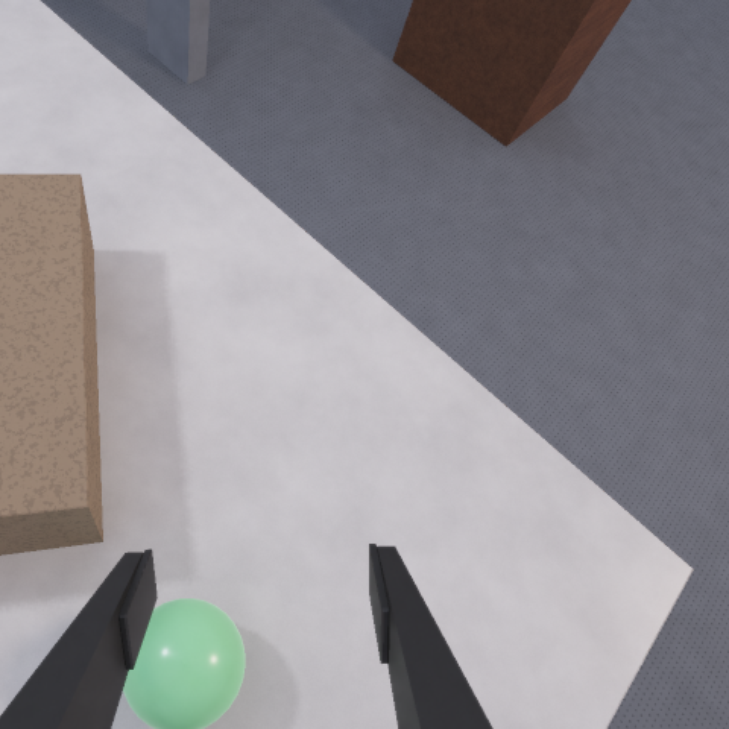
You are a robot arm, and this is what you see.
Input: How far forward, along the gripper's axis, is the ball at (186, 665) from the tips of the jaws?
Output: 14.3 centimeters along the approach axis.
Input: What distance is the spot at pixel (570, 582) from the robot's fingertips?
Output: About 38.4 centimeters from the spot at pixel (570, 582).
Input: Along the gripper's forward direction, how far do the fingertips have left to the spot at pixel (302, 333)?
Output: Still 37.1 centimeters.
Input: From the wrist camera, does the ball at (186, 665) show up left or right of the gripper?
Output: Easy: left.
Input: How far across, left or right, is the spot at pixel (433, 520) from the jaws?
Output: I'd say 10.3 centimeters right.
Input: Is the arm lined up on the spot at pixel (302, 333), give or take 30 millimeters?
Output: no
